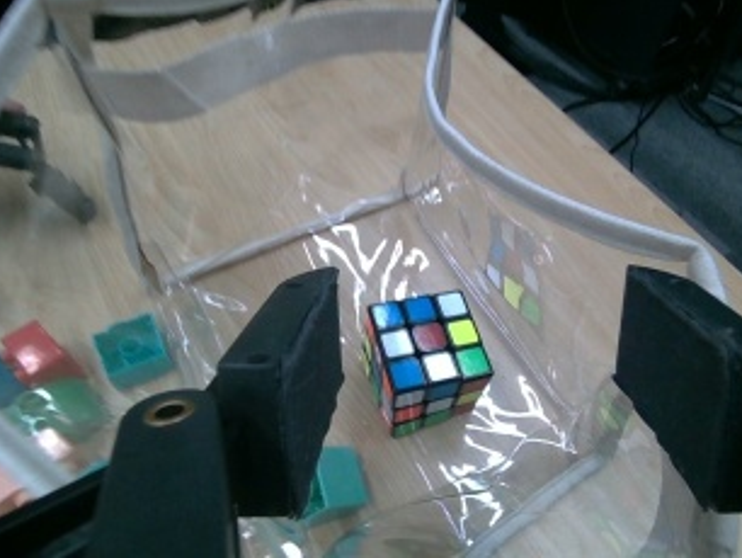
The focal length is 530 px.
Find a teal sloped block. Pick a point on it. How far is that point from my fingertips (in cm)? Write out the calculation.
Where the fingertips would meet: at (477, 297), depth ≈ 11.2 cm
Teal sloped block: at (132, 345), depth ≈ 30.2 cm
Ahead = object depth - fingertip depth = 30.2 - 11.2 = 19.0 cm
Right of the fingertips ≈ -18.3 cm
Down from the fingertips ≈ 3.9 cm
Total distance = √(ahead² + right² + down²) = √(19.0² + (-18.3)² + 3.9²) = 26.7 cm
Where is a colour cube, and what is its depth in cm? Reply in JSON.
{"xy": [427, 362], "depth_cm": 27.6}
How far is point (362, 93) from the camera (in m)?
0.50
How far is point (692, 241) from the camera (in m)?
0.14
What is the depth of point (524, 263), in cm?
40.1
